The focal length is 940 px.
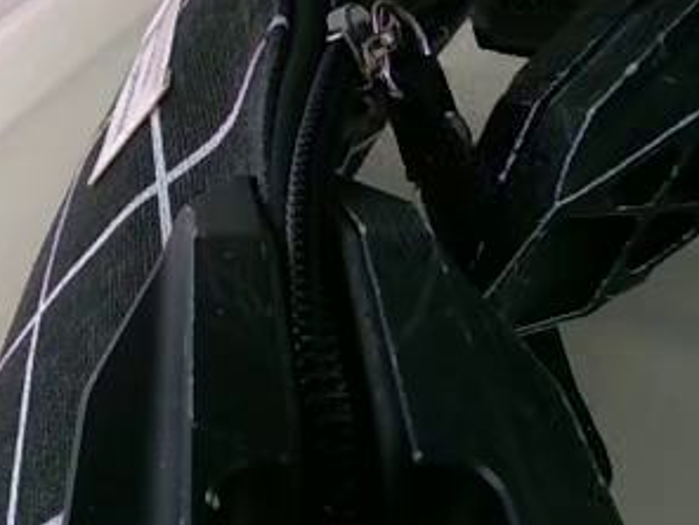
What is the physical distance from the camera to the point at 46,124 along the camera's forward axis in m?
0.259

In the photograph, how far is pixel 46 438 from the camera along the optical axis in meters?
0.117

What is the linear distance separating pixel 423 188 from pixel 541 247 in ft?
0.056

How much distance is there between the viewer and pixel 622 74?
120 millimetres

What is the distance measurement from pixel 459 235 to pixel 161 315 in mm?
59

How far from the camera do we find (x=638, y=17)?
0.129 metres

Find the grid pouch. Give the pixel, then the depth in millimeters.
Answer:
(161, 166), 127 millimeters

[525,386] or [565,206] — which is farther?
[565,206]

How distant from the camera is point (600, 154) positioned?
116mm

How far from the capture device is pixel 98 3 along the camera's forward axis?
1.037 ft

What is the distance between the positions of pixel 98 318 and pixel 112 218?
0.018 m

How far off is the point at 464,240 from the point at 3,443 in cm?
6.8

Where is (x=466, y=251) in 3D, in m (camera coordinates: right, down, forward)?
(0.014, -0.002, 0.124)

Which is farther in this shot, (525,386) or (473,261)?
(473,261)

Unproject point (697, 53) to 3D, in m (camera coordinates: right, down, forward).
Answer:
(0.043, -0.026, 0.122)

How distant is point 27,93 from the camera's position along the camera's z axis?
27.0cm

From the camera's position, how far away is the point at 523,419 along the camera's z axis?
68mm
